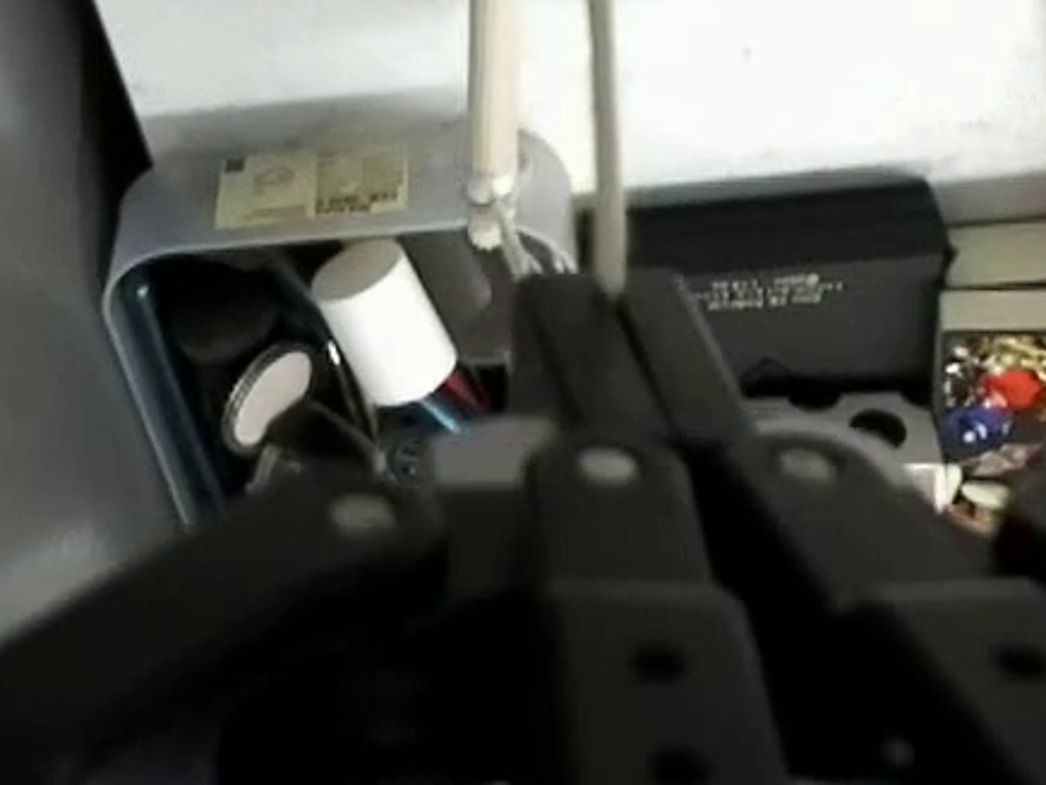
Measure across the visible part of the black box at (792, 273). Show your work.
Physical size ≈ 6.5 cm
Edge pixels: (784, 195), (804, 386)
Size in the image = √((804 - 784)² + (386 - 195)²) = 192 px
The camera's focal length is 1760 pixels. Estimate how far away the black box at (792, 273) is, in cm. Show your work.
Distance = focal length × physical size / size in the image = 1760 × 6.5 / 192 = 59.6 cm
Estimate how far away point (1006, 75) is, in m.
0.550
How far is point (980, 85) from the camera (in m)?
0.554
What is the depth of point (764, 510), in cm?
12.4
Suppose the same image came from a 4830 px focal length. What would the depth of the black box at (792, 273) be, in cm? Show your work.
Distance = focal length × physical size / size in the image = 4830 × 6.5 / 192 = 163.5 cm
